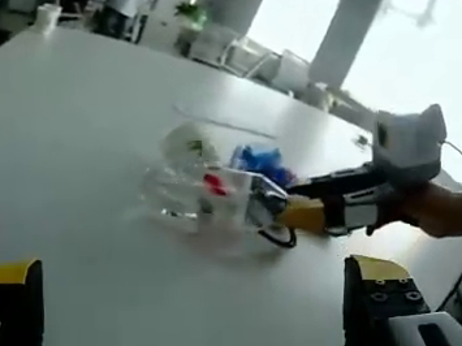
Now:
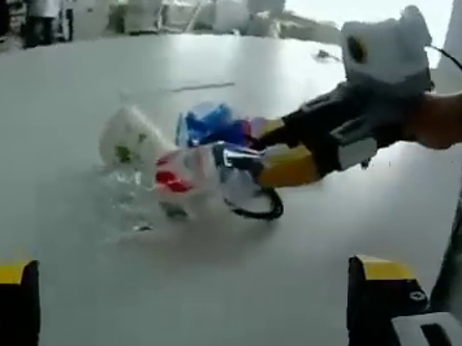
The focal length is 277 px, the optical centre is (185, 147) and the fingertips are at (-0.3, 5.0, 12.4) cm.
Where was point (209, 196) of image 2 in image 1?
[237, 212]
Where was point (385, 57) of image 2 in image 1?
[403, 145]
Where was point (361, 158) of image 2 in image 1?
[363, 221]
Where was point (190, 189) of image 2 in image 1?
[226, 201]
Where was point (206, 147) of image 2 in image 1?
[248, 174]
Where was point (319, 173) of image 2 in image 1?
[326, 223]
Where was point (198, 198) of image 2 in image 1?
[230, 208]
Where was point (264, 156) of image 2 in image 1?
[288, 199]
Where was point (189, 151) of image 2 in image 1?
[236, 172]
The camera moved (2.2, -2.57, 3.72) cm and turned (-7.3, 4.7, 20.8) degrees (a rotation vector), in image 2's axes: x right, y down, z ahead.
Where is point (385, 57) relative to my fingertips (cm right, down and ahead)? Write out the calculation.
In image 1: (403, 145)
Lens distortion: too large to triangulate
Depth by eye ~ 16.5 cm
Right of the camera ~ 15.5 cm
Down from the camera ~ -7.0 cm
Offset = (right, down, depth) - fingertips = (15.5, -7.0, 16.5) - (-0.3, 5.0, 12.4) = (15.8, -12.0, 4.1) cm
Would closing now pinch that exact spot? no
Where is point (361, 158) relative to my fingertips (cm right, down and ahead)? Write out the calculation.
In image 1: (363, 221)
Lens distortion: significant, but it mostly cancels in the depth
With the camera's turn undone = (363, 221) rotated by (7.3, -4.7, -20.8) degrees = (339, 123)
Disparity in y = 123 - 158 = -35 px
Pixels from centre = 123 - 147 = -24 px
Depth = (focal length * move down - pixels from centre * move ahead) / disparity = (277 * (-2.57) - (-24) * 3.72) / (-35) = (-711.89 - (-89.28)) / (-35) = -622.61 / (-35) = 17.8 cm
Right of the camera ~ 13.2 cm
Down from the camera ~ 0.8 cm
Offset = (right, down, depth) - fingertips = (13.2, 0.8, 17.8) - (-0.3, 5.0, 12.4) = (13.5, -4.2, 5.4) cm
Would closing now pinch that exact spot? no
